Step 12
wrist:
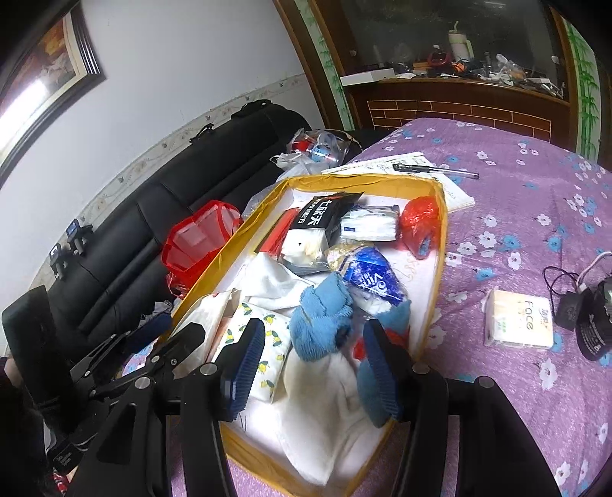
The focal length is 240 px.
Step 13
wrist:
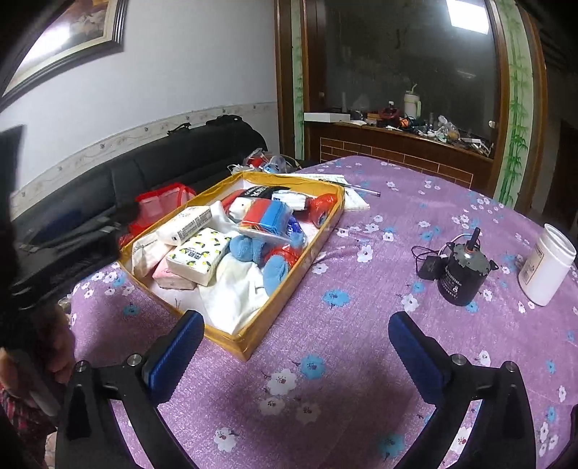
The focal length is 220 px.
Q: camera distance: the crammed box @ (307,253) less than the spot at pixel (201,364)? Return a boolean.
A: false
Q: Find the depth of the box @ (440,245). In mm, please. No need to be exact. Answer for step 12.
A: 175
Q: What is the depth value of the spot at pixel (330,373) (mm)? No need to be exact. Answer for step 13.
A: 167
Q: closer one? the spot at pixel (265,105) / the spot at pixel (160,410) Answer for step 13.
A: spot at pixel (160,410)
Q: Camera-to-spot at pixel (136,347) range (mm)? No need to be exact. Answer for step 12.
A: 161
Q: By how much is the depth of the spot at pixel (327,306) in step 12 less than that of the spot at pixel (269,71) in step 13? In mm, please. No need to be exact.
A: 1238
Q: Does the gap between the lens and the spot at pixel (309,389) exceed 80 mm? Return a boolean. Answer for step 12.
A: true
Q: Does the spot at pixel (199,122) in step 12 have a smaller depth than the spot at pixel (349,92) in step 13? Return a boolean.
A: true
